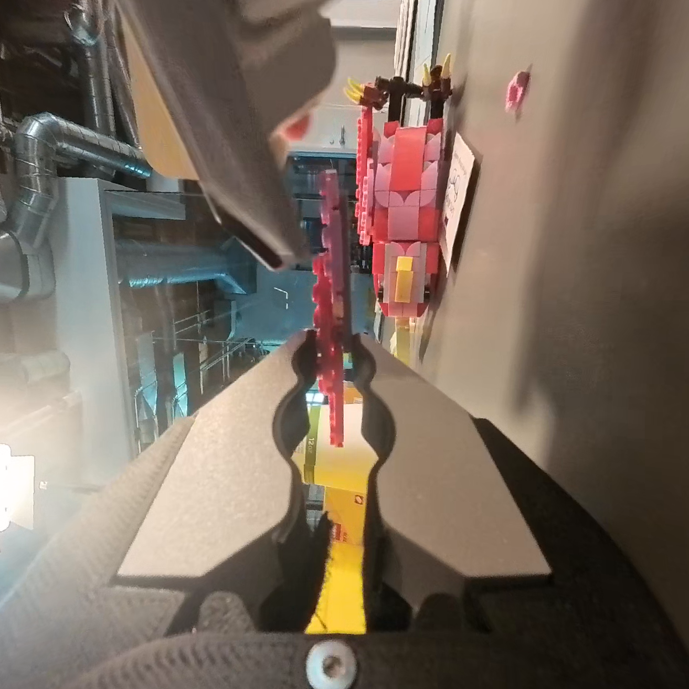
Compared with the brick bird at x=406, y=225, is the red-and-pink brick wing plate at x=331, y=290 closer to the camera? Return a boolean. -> true
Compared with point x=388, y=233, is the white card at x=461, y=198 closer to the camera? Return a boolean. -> true
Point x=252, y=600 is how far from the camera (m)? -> ~0.07 meters
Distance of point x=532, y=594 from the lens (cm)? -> ~6 centimeters
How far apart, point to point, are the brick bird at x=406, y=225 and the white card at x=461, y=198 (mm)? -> ~47 millimeters
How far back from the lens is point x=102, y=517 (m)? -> ~0.07 meters
